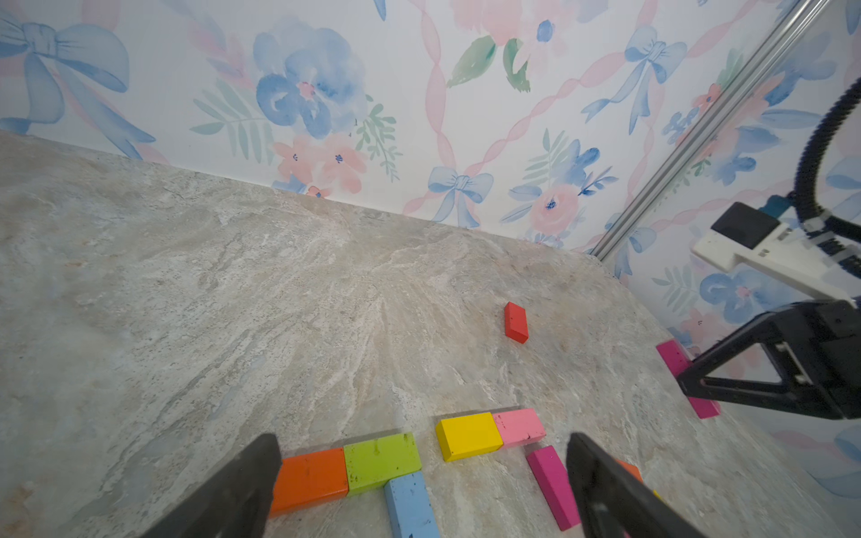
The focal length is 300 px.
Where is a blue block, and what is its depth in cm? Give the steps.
Location: (410, 512)
Endpoints: (390, 515), (430, 504)
Size in the image = sqrt((430 - 390)^2 + (515 - 504)^2) = 41 px
True size ≈ 2.9 cm
Depth = focal length * true size / size in the image = 300 * 2.9 / 41 = 21.2 cm
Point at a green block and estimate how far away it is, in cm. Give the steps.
Location: (384, 458)
Endpoints: (347, 470), (418, 454)
Size in the image = sqrt((418 - 347)^2 + (470 - 454)^2) = 73 px
True size ≈ 5.6 cm
Depth = focal length * true size / size in the image = 300 * 5.6 / 73 = 23.0 cm
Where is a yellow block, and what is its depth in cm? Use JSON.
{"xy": [467, 436], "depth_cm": 27.2}
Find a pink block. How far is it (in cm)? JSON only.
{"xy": [671, 350], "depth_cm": 26.1}
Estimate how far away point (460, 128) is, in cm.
52.1
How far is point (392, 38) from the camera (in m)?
0.419
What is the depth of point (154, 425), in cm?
20.6
